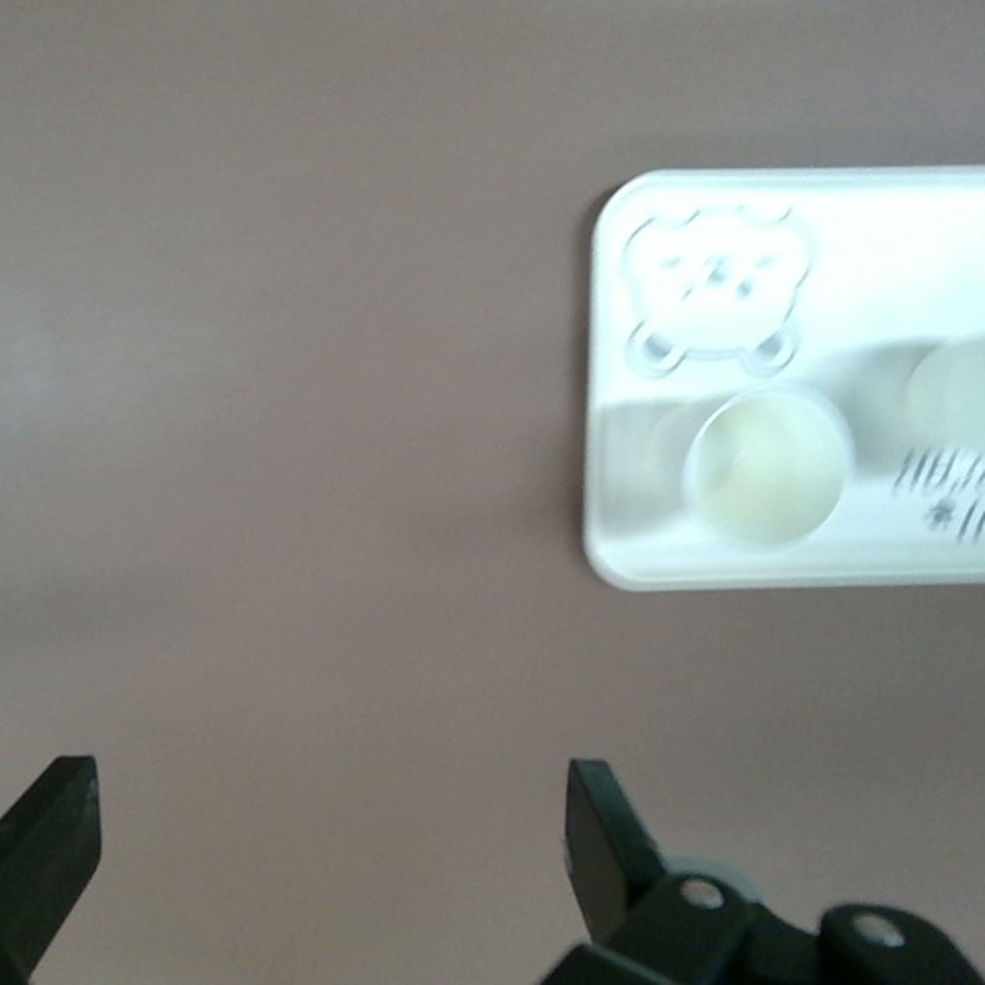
The lateral move that lines the hand up with the tray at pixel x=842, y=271 is 25.8 centimeters to the right.
For pointing at the tray, the required shift in the wrist image is up.
Compared with the fingertips, the cup at pixel x=971, y=388 sits off to the side by 29.7 centimeters to the right.
The cup at pixel x=971, y=388 appears at a camera distance of 38.3 centimeters.
The gripper's remaining advance to be level with the tray is 27.8 centimeters.
